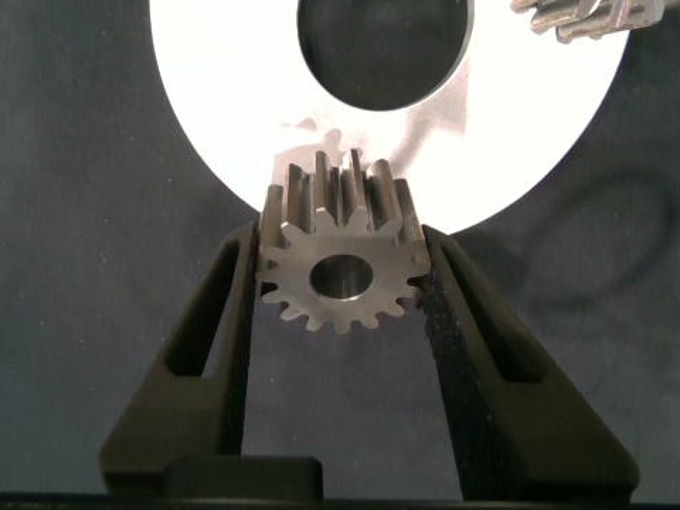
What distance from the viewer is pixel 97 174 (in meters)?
0.15

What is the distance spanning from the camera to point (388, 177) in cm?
12.3

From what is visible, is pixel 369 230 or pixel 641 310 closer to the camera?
pixel 369 230

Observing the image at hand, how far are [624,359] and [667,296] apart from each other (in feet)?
0.09

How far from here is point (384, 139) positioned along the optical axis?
0.15 metres

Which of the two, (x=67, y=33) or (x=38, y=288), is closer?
(x=67, y=33)

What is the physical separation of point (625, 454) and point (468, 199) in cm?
9.8

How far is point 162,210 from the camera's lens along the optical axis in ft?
0.52

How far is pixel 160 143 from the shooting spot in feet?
0.49

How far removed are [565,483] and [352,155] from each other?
89 millimetres

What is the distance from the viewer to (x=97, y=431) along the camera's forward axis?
192 mm

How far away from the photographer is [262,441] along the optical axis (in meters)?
0.20

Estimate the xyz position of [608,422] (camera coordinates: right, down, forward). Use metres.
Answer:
(0.109, 0.069, 0.198)

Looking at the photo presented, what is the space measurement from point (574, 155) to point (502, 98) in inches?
1.34

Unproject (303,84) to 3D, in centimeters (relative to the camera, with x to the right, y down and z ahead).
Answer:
(-1.1, -5.2, 14.0)

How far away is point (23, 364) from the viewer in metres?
0.18

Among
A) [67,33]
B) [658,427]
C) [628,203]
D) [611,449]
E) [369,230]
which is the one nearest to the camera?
[611,449]

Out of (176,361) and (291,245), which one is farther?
(291,245)

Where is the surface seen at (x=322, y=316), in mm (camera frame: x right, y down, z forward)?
(-5, 17, 124)

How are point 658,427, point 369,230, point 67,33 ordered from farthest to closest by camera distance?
point 658,427 > point 67,33 > point 369,230

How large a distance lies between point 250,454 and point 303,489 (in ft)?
0.51

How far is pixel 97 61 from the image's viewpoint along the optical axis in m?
0.14

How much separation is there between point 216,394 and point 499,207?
118 mm
